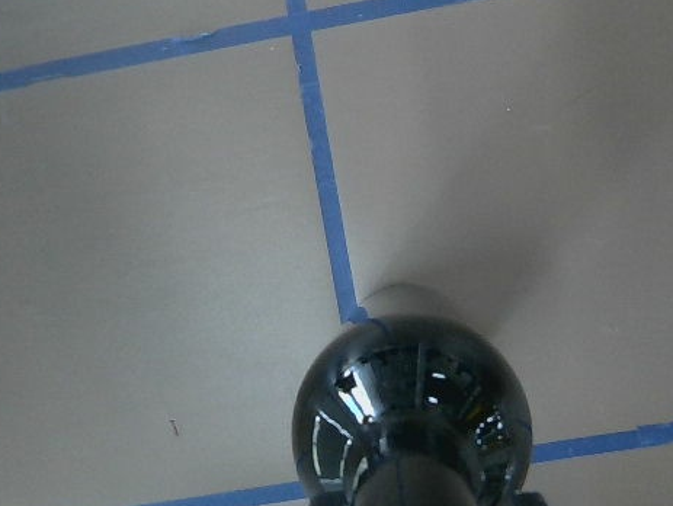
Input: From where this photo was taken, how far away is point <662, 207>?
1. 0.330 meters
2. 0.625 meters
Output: 1
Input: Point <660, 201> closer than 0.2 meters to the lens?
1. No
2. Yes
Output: 1
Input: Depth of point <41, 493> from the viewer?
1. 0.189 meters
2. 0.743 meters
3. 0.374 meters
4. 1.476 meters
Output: 3
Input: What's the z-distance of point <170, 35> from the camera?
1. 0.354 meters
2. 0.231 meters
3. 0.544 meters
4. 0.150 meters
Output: 1
